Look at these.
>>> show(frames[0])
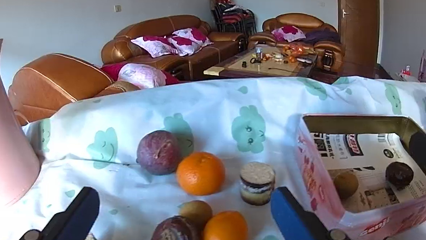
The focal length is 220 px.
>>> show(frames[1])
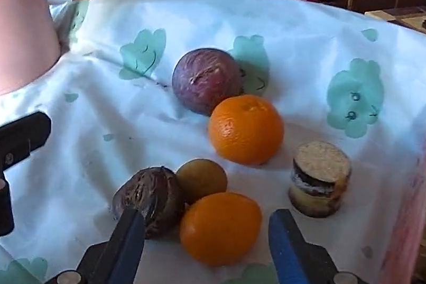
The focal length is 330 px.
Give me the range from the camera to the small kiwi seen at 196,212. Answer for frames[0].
approx. 17.3 cm

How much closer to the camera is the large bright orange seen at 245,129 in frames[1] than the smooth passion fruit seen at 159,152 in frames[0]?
3.1 cm

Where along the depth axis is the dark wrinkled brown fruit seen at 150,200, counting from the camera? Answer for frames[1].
approx. 15.2 cm

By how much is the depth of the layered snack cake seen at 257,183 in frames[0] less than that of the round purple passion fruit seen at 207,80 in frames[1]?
3.8 cm

